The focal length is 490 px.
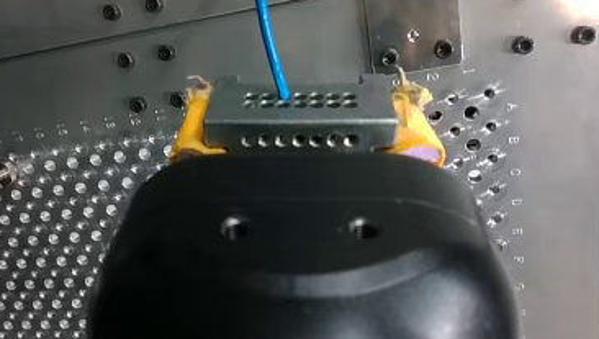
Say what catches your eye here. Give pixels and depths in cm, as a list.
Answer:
- grey connector [301,131]: 12.0 cm

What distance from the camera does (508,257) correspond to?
0.33m

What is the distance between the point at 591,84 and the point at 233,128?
9.67 inches

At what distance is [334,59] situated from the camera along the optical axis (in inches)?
11.94

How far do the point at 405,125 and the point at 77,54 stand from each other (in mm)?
282

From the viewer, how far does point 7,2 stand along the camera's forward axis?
1.085ft

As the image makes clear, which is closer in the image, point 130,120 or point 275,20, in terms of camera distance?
point 275,20

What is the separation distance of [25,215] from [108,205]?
8.0 centimetres

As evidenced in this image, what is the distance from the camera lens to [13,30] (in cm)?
33.7

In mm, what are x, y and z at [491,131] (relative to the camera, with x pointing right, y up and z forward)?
(116, 23, 301)

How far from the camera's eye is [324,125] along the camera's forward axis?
119 mm

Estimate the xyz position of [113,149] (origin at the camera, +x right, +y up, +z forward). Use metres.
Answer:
(-0.135, 0.014, 0.354)

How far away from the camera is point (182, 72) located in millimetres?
324

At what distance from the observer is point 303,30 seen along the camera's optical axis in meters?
0.30

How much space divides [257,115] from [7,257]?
0.38 metres

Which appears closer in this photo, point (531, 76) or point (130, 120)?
point (531, 76)

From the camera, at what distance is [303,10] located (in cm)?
29.7

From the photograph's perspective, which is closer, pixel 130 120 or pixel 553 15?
pixel 553 15
